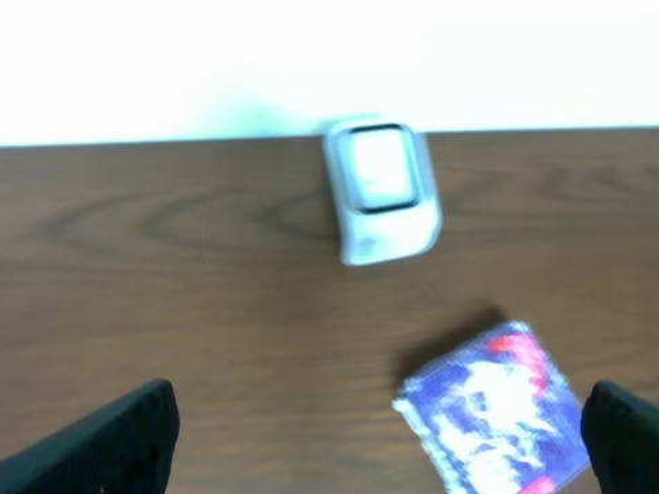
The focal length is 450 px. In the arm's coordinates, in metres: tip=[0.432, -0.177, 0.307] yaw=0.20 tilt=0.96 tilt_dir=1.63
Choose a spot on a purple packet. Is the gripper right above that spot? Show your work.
Purple packet: at (488, 405)
Spot straight below the gripper: (305, 463)
Gap right in the picture ≈ 0.137 m
Gap up in the picture ≈ 0.042 m
Picture right, in the arm's axes = (cos(yaw), sin(yaw)) = (cos(0.20), sin(0.20)) = (0.980, 0.199)
Picture up, in the arm's axes = (-sin(yaw), cos(yaw)) = (-0.199, 0.980)
Move = gap right × picture right + gap up × picture up = 0.137 × (0.980, 0.199) + 0.042 × (-0.199, 0.980) = (0.126, 0.068) m
Goal = tip + move = (0.432, -0.177) + (0.126, 0.068) = (0.558, -0.109) m
Distance to move = √(0.126² + 0.068²) = 0.143 m
Lined up (within 0.02 m)? 0.143 ≥ 0.02, so no
